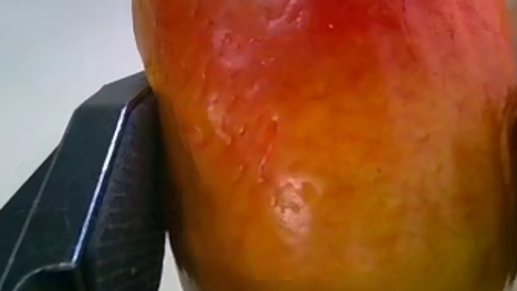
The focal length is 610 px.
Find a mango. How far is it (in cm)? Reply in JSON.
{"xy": [326, 91], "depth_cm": 6.8}
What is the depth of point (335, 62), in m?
0.07
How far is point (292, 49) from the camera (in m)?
0.07
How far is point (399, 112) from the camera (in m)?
0.07
